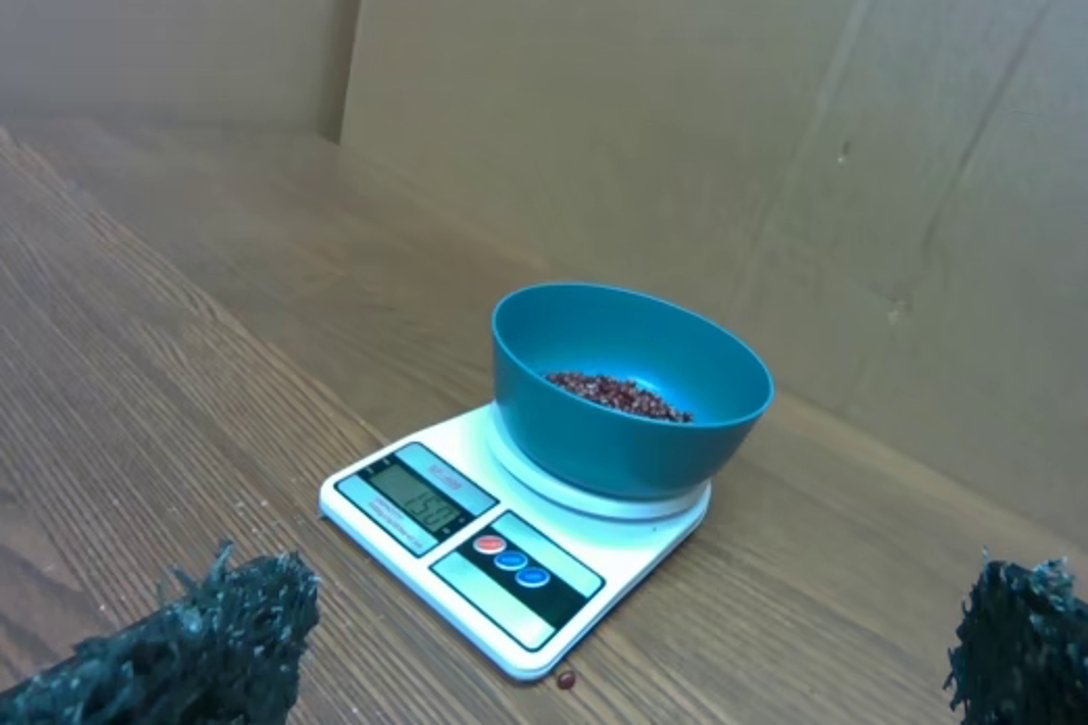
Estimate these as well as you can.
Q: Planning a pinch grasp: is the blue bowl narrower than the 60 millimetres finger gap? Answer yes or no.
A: no
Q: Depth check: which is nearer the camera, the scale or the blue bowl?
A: scale
